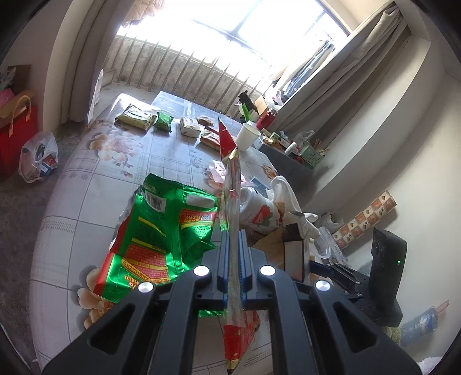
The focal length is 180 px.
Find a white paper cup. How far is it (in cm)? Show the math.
Pixel: (247, 136)
Endpoints: (239, 131), (253, 143)
Size in the image = √((253 - 239)² + (143 - 131)²) = 18 px
True size ≈ 6.4 cm
Distance from the camera = focal length · true size / size in the image = 180 · 6.4 / 18 = 64.0 cm
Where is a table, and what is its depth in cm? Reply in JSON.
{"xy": [86, 202], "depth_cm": 19.8}
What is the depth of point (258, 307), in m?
0.063
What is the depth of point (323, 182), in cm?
134.5
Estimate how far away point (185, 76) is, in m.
1.717
